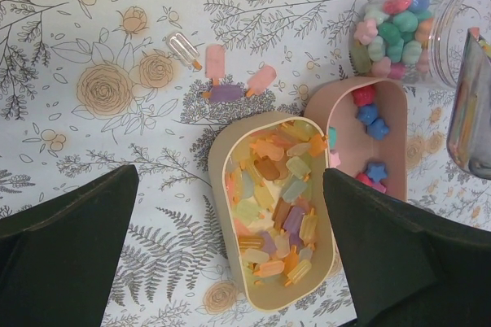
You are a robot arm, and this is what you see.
the beige container at pixel (272, 296) lateral offset: right: 4.1 centimetres
